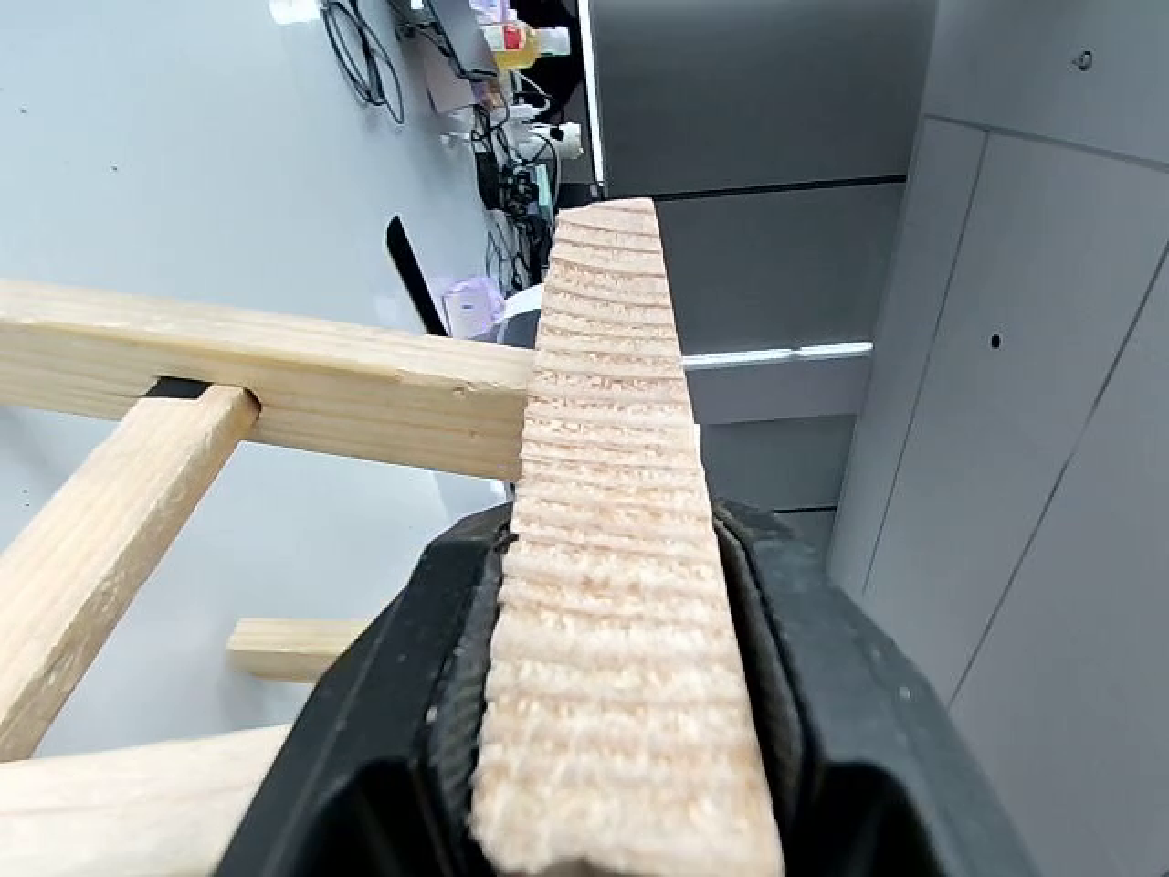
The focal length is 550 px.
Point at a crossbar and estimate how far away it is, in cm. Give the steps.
Location: (101, 549)
Edge pixels: (34, 517), (140, 589)
Size in pixels = sqrt((140 - 34)**2 + (589 - 517)**2) = 128 px
Actual size ~ 2.5 cm
Distance = focal length * actual size / size in pixels = 550 * 2.5 / 128 = 10.7 cm
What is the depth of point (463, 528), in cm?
7.7
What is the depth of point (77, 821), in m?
0.07
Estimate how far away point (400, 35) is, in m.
0.65
